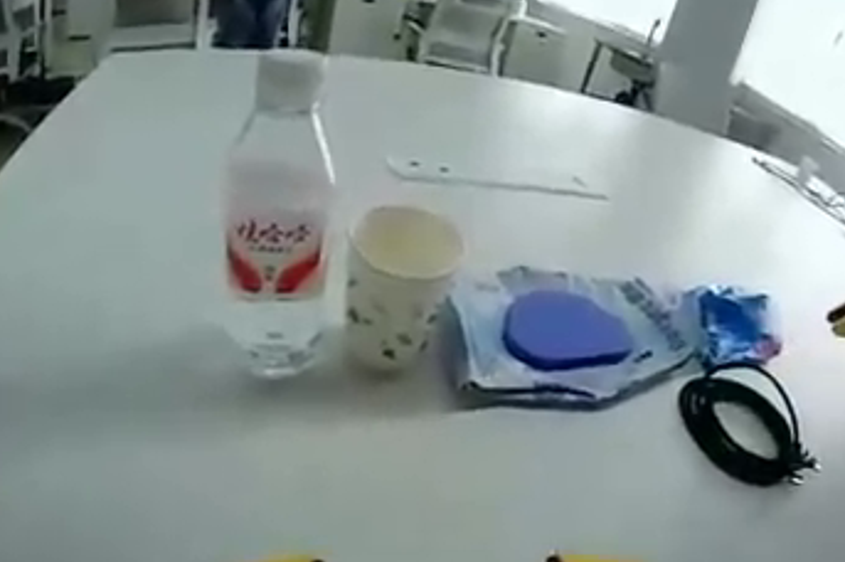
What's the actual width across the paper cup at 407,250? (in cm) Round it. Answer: Around 5 cm.
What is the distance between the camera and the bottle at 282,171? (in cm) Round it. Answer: Around 21 cm.
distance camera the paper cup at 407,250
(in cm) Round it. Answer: Around 32 cm.
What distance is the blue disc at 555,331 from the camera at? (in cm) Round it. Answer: Around 36 cm.
